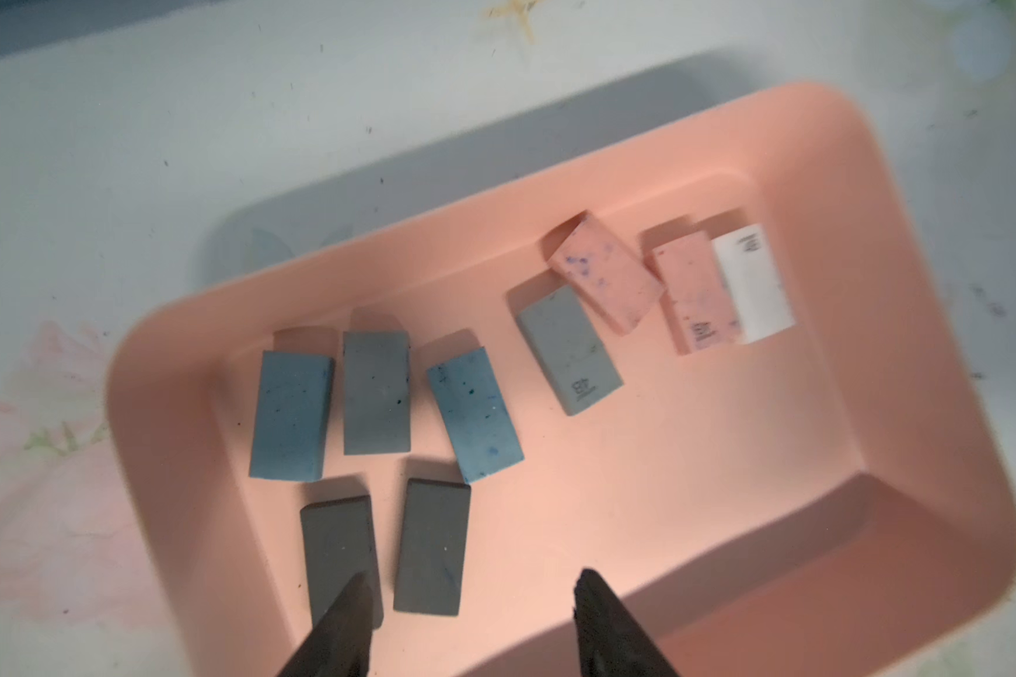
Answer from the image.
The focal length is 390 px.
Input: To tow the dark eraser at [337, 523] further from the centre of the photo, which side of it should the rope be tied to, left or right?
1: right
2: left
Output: 2
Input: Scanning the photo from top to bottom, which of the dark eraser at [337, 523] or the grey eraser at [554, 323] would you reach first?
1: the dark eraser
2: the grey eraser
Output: 2
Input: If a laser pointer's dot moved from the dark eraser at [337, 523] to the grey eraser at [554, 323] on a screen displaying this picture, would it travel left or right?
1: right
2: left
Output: 1
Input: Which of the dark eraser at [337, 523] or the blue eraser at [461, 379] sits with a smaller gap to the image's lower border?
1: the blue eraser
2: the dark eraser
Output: 2
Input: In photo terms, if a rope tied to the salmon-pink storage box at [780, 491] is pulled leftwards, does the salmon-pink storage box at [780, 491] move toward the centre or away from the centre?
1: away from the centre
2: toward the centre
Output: 2
